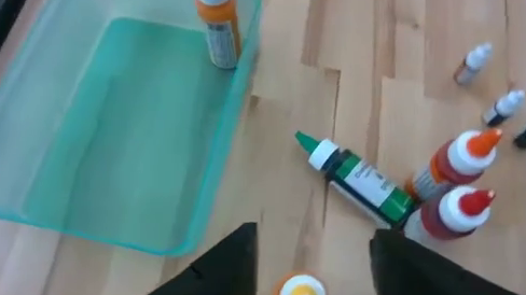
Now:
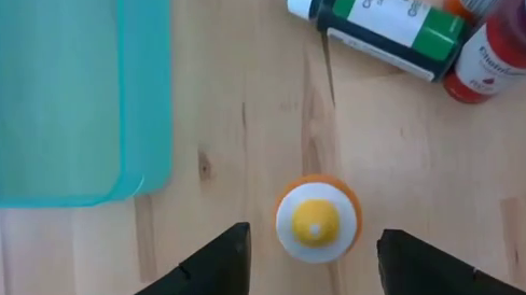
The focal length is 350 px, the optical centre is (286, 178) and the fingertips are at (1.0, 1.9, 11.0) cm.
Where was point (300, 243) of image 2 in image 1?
out of view
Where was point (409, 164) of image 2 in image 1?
[364, 282]
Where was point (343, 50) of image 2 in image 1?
[337, 195]
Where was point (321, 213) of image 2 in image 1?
[309, 292]
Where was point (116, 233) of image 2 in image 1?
[144, 279]
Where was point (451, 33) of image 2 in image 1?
[404, 206]
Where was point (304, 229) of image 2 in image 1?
out of view
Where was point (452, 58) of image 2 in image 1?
[402, 220]
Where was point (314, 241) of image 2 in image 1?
out of view
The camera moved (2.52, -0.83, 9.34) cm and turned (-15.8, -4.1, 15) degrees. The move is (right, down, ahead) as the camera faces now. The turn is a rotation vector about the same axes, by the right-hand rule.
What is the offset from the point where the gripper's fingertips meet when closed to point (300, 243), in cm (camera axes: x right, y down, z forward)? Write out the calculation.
In image 1: out of view, so can't triangulate
Estimated depth ≈ 11.2 cm
Right of the camera = (x - centre x) * depth / focal length = (300 - 286) * 11.2 / 350 = 0.4 cm
Down from the camera = (y - centre y) * depth / focal length = (243 - 178) * 11.2 / 350 = 2.1 cm
From the fingertips = (right, down, depth) - fingertips = (0.4, 2.1, 11.2) - (1.0, 1.9, 11.0) = (-0.6, 0.2, 0.2) cm
Between the fingers? yes
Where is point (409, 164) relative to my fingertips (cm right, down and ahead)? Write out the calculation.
In image 1: (364, 282)
Lens distortion: small, but there's too little parallax to triangulate reliably
Estimated depth ≈ 20.3 cm
Right of the camera = (x - centre x) * depth / focal length = (409 - 286) * 20.3 / 350 = 7.1 cm
Down from the camera = (y - centre y) * depth / focal length = (164 - 178) * 20.3 / 350 = -0.8 cm
From the fingertips = (right, down, depth) - fingertips = (7.1, -0.8, 20.3) - (1.0, 1.9, 11.0) = (6.1, -2.7, 9.3) cm
Between the fingers? no
